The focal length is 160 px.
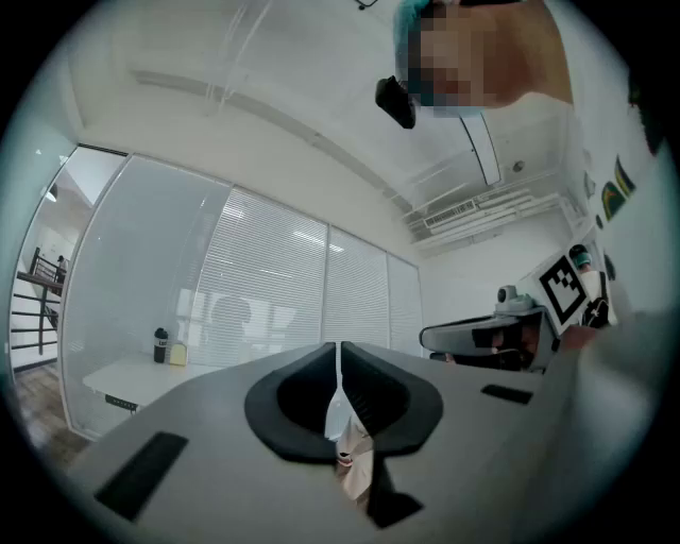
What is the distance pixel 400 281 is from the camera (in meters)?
2.573

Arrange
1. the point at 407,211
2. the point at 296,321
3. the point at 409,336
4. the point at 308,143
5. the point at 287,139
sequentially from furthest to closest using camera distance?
the point at 407,211, the point at 409,336, the point at 308,143, the point at 287,139, the point at 296,321

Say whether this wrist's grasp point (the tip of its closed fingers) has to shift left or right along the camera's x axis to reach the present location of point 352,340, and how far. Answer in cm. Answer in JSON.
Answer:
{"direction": "right", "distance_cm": 12.6}

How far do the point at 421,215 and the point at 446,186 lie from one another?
916mm

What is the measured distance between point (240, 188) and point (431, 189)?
9.840ft

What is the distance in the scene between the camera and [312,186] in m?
1.814

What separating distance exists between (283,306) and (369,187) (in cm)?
250.6

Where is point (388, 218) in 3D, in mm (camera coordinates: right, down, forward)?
(909, -936, 2849)

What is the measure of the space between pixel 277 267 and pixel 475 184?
348.3 cm

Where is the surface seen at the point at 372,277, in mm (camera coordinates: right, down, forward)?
(436, 128, 2100)

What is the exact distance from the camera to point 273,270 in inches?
51.44

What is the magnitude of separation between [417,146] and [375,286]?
82.29 inches

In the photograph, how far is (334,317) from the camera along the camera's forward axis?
1.559 metres

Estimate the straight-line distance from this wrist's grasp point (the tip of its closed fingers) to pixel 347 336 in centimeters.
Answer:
163.6

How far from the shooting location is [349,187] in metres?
2.294

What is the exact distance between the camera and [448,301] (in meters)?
2.719

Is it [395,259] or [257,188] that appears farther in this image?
[395,259]

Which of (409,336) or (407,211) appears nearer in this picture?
(409,336)

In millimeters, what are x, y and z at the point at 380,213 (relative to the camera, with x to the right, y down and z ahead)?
(735, -989, 2724)

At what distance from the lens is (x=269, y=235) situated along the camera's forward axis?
1.356 meters

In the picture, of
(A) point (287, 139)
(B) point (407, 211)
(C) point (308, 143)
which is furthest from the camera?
(B) point (407, 211)

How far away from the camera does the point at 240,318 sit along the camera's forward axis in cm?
104.6

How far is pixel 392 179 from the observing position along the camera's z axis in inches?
94.86

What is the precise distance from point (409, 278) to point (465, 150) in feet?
7.665

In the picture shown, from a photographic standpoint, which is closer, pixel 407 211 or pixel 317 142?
pixel 317 142

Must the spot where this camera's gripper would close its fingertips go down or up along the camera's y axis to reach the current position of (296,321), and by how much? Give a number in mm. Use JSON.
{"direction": "down", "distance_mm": 407}

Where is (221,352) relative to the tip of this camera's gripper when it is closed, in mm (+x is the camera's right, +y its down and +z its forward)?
(-832, 534, 782)
